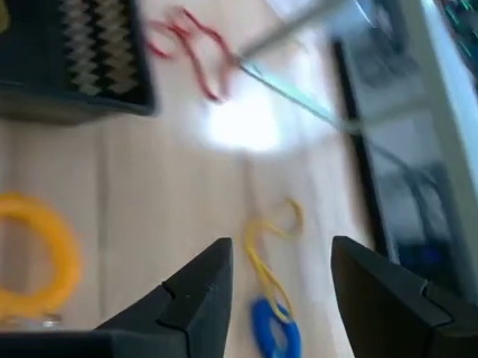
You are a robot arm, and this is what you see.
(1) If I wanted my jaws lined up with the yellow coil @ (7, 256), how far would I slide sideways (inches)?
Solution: 4.6 to the left
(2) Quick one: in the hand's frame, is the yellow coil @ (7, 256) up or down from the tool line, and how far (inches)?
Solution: 0.9 down
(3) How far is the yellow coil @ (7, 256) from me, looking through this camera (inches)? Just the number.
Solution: 6.0
